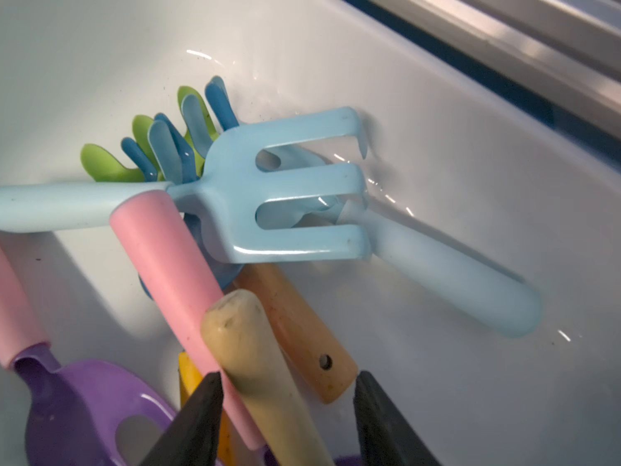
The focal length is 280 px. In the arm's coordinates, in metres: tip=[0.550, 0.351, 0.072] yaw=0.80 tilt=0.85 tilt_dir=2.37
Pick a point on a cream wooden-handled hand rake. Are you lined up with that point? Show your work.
Cream wooden-handled hand rake: pixel (241, 327)
Spot straight below the gripper: (282, 396)
Gap right in the image ≈ -0.013 m
Gap up in the image ≈ 0.019 m
Image right, in the arm's axes = (cos(yaw), sin(yaw)) = (cos(0.80), sin(0.80)) = (0.697, 0.717)
Image up, in the arm's axes = (-sin(yaw), cos(yaw)) = (-0.717, 0.697)
Move = gap right × image right + gap up × image up = -0.013 × (0.697, 0.717) + 0.019 × (-0.717, 0.697) = (-0.023, 0.004) m
Target = tip + move = (0.550, 0.351) + (-0.023, 0.004) = (0.527, 0.355) m
Distance to move = √((-0.023)² + 0.004²) = 0.023 m
Lined up (within 0.02 m)? 0.023 ≥ 0.02, so no
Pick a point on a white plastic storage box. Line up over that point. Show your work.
White plastic storage box: pixel (443, 128)
Spot straight below the gripper: (282, 396)
Gap right in the image ≈ 0.074 m
Gap up in the image ≈ 0.104 m
Image right, in the arm's axes = (cos(yaw), sin(yaw)) = (cos(0.80), sin(0.80)) = (0.697, 0.717)
Image up, in the arm's axes = (-sin(yaw), cos(yaw)) = (-0.717, 0.697)
Move = gap right × image right + gap up × image up = 0.074 × (0.697, 0.717) + 0.104 × (-0.717, 0.697) = (-0.023, 0.126) m
Target = tip + move = (0.550, 0.351) + (-0.023, 0.126) = (0.527, 0.477) m
Distance to move = √((-0.023)² + 0.126²) = 0.128 m
Lined up before the move (within 0.02 m)? 0.128 ≥ 0.02, so no
